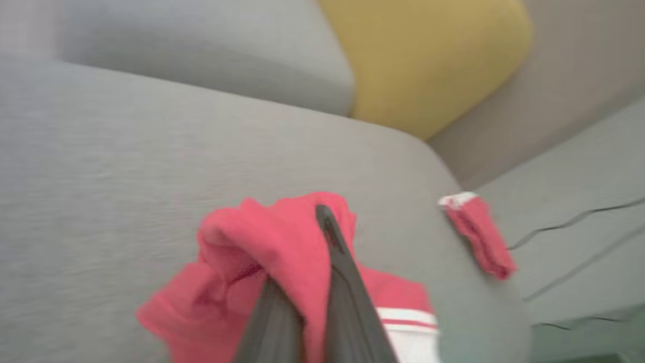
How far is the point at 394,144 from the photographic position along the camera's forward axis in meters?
0.51

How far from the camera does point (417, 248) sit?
366 millimetres

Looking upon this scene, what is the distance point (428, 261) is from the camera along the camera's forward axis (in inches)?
14.37

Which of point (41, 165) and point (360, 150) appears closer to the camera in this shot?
point (41, 165)

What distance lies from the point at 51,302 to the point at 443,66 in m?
0.72

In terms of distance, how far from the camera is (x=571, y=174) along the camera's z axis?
2.603 feet

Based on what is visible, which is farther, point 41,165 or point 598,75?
point 598,75

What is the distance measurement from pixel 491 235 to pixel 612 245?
0.56 meters

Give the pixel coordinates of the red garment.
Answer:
[284,240]

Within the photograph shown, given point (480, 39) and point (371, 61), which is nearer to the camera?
point (480, 39)

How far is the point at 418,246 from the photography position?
37.0 centimetres

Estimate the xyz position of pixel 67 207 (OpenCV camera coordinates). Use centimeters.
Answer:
(-16.0, 1.6, 15.8)

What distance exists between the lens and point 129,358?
0.14 meters

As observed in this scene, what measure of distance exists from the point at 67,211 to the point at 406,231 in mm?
348

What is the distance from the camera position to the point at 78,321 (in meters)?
0.13

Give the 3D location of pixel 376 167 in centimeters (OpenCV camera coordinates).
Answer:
(8.2, -2.1, 41.4)

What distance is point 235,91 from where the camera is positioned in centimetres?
49.1

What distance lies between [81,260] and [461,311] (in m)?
0.42
